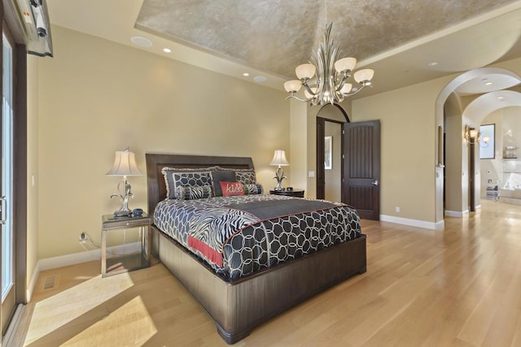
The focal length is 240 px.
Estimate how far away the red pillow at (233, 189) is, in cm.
376.0
